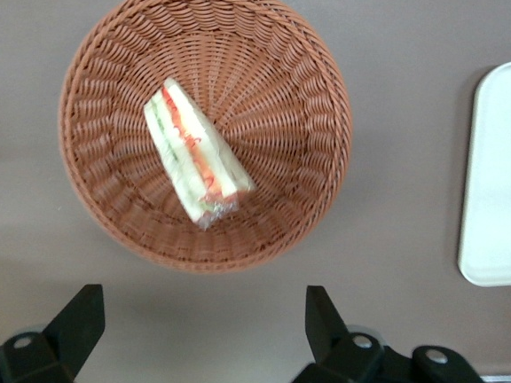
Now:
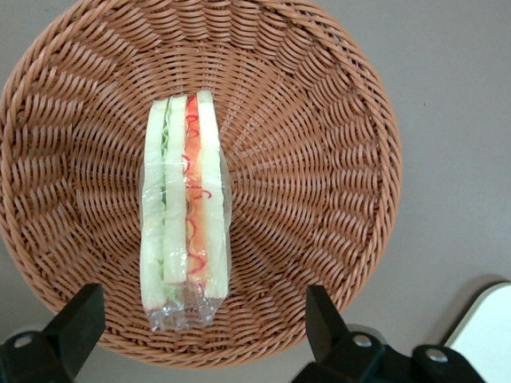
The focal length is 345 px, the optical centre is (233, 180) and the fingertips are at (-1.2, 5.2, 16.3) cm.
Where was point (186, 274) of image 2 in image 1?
[206, 191]
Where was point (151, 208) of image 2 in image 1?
[171, 167]
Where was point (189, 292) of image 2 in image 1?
[213, 199]
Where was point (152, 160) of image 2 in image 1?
[158, 141]
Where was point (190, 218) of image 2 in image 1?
[195, 159]
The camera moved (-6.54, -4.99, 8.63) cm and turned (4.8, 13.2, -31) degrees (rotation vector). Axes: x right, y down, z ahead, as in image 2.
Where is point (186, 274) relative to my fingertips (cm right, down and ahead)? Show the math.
Match in image 1: (206, 191)
Lens distortion: small
With the camera's turn undone = (206, 191) rotated by (-4.8, -13.2, 31) degrees = (117, 182)
Shift in y = 182 - 274 = -92 px
Pixels from centre = 182 - 180 = 2 px
Depth = (focal length * move down - pixels from centre * move ahead) / shift = (345 * (-4.99) - 2 * 8.63) / (-92) = (-1721.55 - 17.26) / (-92) = -1738.81 / (-92) = 18.9 cm
Right of the camera = (x - centre x) * depth / focal length = (186 - 233) * 18.9 / 345 = -2.6 cm
Down from the camera = (y - centre y) * depth / focal length = (274 - 180) * 18.9 / 345 = 5.1 cm
Offset = (right, down, depth) - fingertips = (-2.6, 5.1, 18.9) - (-1.2, 5.2, 16.3) = (-1.4, -0.1, 2.6) cm
Between the fingers? no
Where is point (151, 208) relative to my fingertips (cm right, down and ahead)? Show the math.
Match in image 1: (171, 167)
Lens distortion: small
With the camera's turn undone = (171, 167) rotated by (-4.8, -13.2, 31) degrees = (97, 141)
Shift in y = 141 - 208 = -67 px
Pixels from centre = 141 - 180 = -39 px
Depth = (focal length * move down - pixels from centre * move ahead) / shift = (345 * (-4.99) - (-39) * 8.63) / (-67) = (-1721.55 - (-336.57)) / (-67) = -1384.98 / (-67) = 20.7 cm
Right of the camera = (x - centre x) * depth / focal length = (151 - 233) * 20.7 / 345 = -4.9 cm
Down from the camera = (y - centre y) * depth / focal length = (208 - 180) * 20.7 / 345 = 1.7 cm
Offset = (right, down, depth) - fingertips = (-4.9, 1.7, 20.7) - (-1.2, 5.2, 16.3) = (-3.7, -3.5, 4.4) cm
Between the fingers? no
